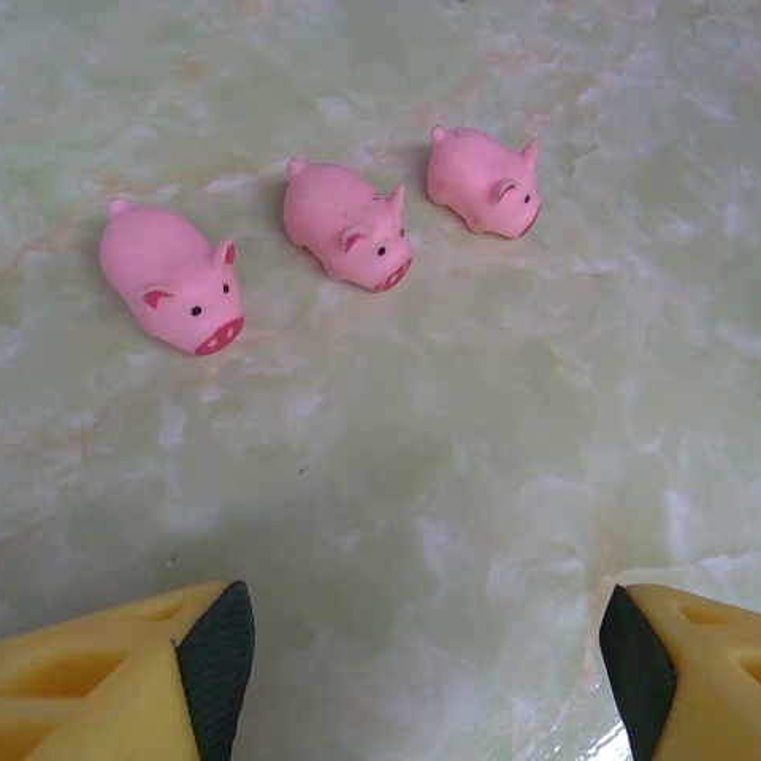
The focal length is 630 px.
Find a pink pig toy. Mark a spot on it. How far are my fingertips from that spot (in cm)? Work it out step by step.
Where the fingertips would meet: at (430, 574), depth ≈ 9.5 cm
Pink pig toy: at (175, 281), depth ≈ 17.4 cm
Ahead = object depth - fingertip depth = 17.4 - 9.5 = 7.9 cm
Right of the fingertips ≈ -7.1 cm
Down from the fingertips ≈ -5.7 cm
Straight-line distance = √(ahead² + right² + down²) = √(7.9² + (-7.1)² + (-5.7)²) = 12.1 cm
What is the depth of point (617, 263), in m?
0.26
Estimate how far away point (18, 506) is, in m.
0.16
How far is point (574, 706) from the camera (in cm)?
17.9
